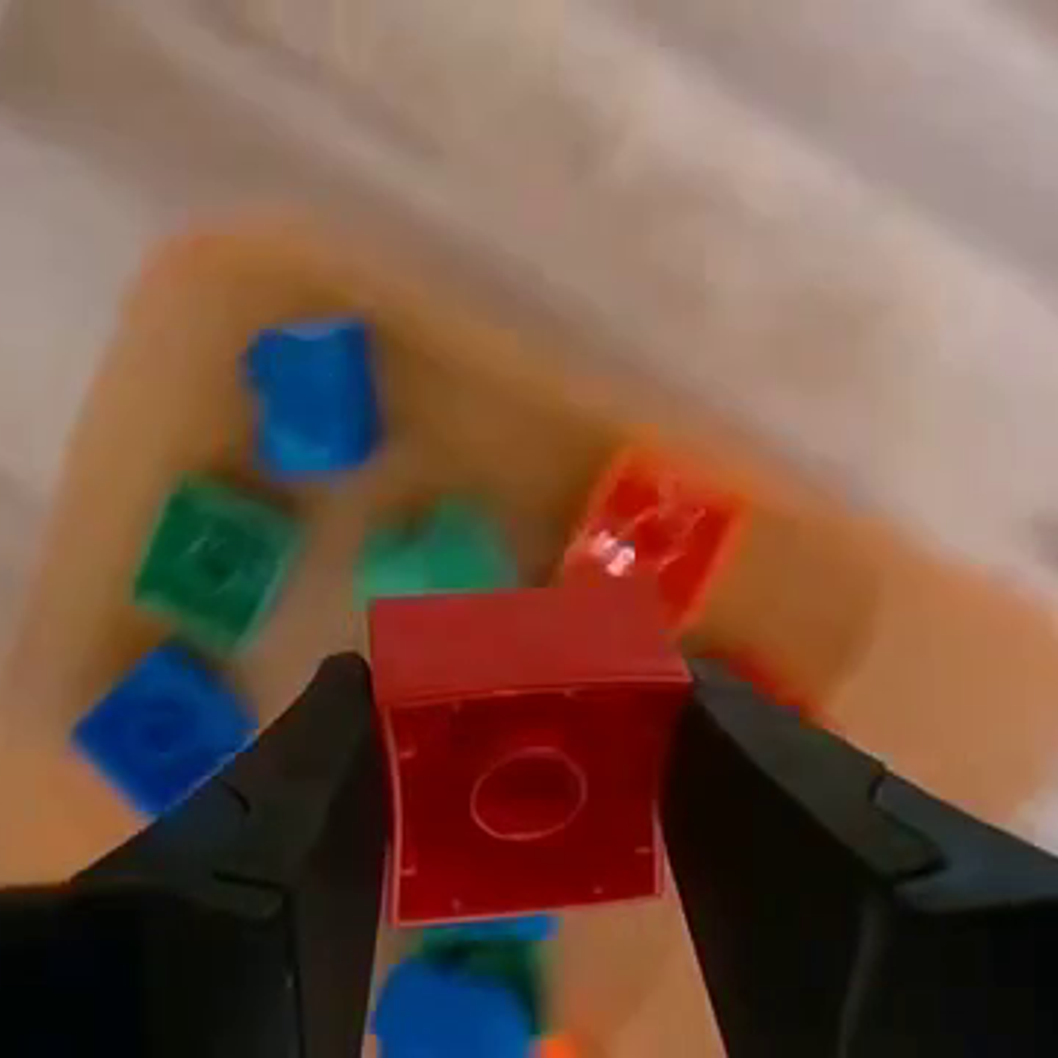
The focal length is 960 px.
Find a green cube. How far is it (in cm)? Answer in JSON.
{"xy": [218, 559], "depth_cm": 22.9}
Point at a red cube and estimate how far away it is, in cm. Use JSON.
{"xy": [530, 680], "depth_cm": 9.1}
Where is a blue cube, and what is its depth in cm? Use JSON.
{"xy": [166, 730], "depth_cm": 23.7}
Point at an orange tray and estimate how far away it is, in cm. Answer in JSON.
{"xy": [936, 671], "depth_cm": 23.9}
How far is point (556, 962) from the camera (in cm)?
26.5
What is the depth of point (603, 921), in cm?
26.1
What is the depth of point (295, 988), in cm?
6.0
